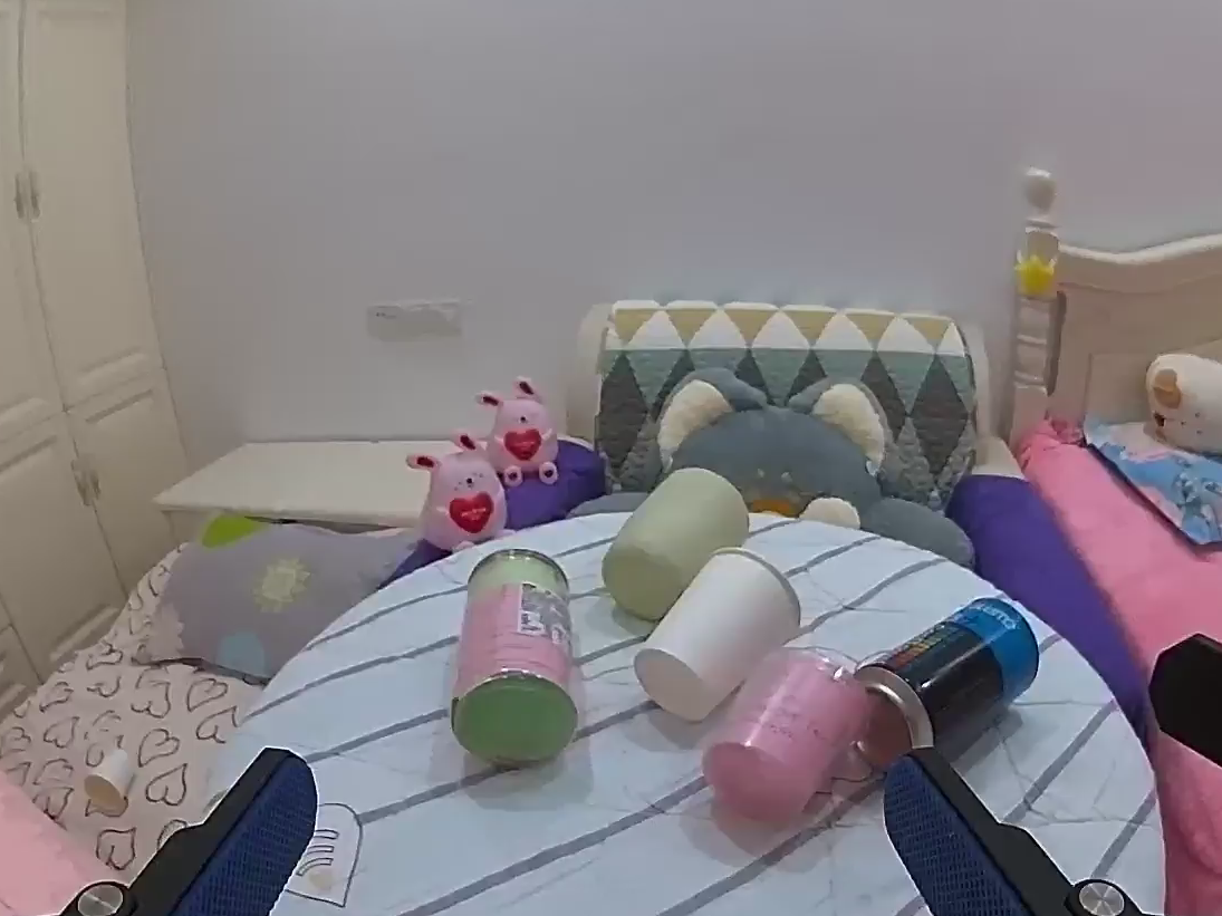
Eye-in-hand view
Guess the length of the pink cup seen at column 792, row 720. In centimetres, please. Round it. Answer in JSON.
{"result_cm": 9}
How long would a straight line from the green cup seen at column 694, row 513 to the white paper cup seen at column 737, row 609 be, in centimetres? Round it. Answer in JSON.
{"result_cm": 12}
